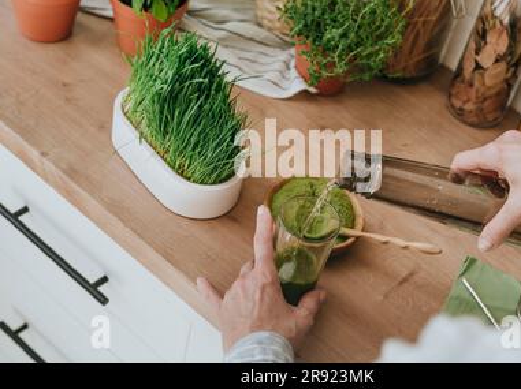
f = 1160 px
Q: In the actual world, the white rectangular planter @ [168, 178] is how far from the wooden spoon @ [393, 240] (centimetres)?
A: Close to 26.3 cm.
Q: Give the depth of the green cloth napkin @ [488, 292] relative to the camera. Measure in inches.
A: Somewhere near 52.0 in.
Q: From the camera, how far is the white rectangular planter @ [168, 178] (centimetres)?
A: Roughly 130.0 cm from the viewpoint.
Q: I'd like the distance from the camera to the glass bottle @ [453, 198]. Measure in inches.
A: It's about 50.7 in away.
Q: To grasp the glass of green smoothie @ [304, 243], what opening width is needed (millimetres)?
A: 62 mm, roughly.
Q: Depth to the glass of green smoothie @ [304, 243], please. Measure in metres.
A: About 1.237 m.
